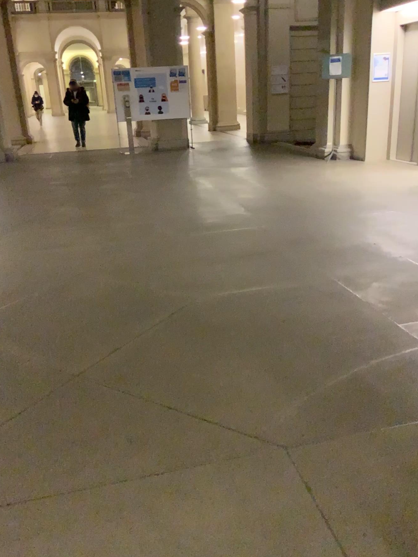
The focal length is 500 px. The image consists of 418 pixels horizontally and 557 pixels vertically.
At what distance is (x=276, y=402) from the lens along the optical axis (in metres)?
2.28

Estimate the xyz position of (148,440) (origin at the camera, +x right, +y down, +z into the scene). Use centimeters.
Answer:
(-25, 67, 208)

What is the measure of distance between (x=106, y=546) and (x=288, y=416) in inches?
36.1

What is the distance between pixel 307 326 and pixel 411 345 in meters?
0.58

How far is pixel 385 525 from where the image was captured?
1.62 meters

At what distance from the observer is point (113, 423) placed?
7.21ft

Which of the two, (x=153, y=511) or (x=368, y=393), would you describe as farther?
(x=368, y=393)

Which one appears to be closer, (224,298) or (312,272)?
(224,298)

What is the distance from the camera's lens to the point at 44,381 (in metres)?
2.56

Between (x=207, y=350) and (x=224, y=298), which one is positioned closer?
(x=207, y=350)

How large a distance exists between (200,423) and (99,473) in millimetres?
473

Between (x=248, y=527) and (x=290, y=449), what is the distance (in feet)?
1.37

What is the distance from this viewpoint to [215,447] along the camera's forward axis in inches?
79.4

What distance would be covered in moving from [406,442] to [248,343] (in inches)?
41.4

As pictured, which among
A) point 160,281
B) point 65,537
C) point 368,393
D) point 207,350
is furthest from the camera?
point 160,281

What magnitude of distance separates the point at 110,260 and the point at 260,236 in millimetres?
1432

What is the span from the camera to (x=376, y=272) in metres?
3.74

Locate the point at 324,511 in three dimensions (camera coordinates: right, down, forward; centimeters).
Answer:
(38, 78, 169)

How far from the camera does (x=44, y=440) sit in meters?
2.11

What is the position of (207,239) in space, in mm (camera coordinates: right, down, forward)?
(-9, -378, 4795)

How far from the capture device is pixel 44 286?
381 centimetres

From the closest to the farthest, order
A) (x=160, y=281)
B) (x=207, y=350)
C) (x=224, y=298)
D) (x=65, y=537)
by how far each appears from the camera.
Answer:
(x=65, y=537)
(x=207, y=350)
(x=224, y=298)
(x=160, y=281)

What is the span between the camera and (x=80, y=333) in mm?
3040
